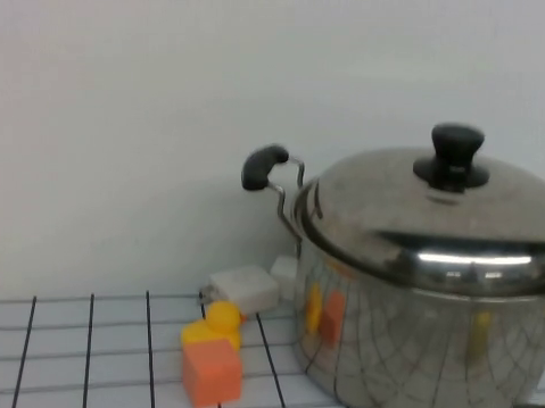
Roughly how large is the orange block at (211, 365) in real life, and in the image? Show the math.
True span ≈ 4.8 cm
Edges: (208, 340), (216, 404)
Span in pixels = √((216 - 208)² + (404 - 340)²) = 64 px
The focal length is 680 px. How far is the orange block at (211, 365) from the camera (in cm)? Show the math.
Distance from the camera = focal length × true span / span in pixels = 680 × 4.8 / 64 = 51.0 cm
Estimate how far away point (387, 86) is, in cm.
59.7
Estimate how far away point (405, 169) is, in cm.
51.6
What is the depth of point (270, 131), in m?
0.59
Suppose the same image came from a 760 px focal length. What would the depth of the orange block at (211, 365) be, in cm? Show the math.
Distance from the camera = focal length × true span / span in pixels = 760 × 4.8 / 64 = 57.0 cm
